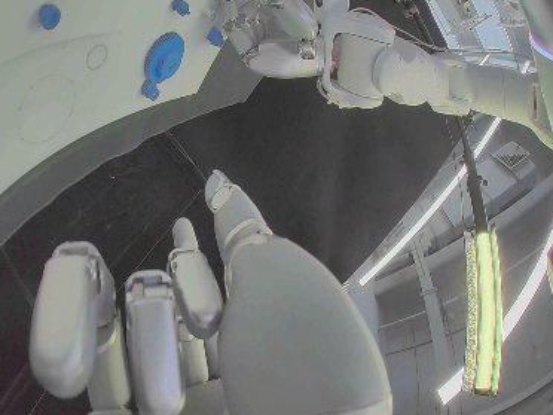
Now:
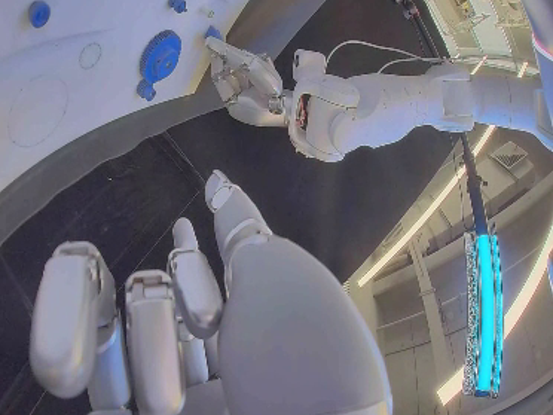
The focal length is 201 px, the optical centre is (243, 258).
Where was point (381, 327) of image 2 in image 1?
[382, 327]
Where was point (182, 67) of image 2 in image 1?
[184, 68]
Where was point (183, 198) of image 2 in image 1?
[185, 197]
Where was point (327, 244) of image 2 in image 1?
[328, 243]
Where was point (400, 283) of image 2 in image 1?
[401, 282]
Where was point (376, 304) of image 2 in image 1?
[378, 303]
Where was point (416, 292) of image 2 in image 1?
[418, 291]
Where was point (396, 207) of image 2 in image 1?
[396, 206]
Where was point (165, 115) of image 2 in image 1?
[168, 114]
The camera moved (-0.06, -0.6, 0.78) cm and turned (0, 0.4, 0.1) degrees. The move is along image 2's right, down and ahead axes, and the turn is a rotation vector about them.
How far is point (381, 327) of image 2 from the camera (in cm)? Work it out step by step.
In image 1: (382, 327)
Lens distortion: too large to triangulate
Depth ~ 245.9 cm
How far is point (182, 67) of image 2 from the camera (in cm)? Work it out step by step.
In image 1: (184, 68)
Lens distortion: too large to triangulate
Depth ~ 26.0 cm
